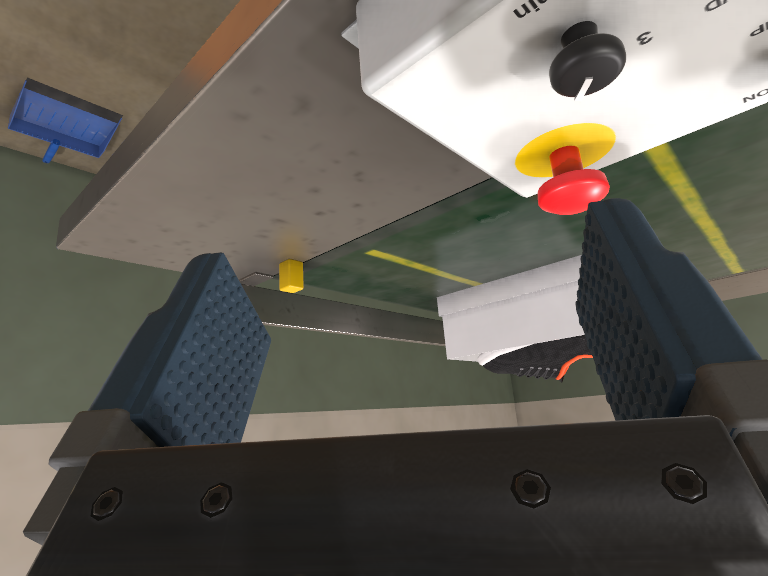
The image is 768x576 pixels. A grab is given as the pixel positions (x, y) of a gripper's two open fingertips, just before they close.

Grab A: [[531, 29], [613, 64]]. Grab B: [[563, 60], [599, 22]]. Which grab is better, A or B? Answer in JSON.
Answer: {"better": "A", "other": "too_narrow"}

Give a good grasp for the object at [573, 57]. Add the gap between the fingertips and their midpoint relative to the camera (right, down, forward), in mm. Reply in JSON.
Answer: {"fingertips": [[520, 68], [648, 13]], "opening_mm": 52, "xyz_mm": [85, -106, 198]}

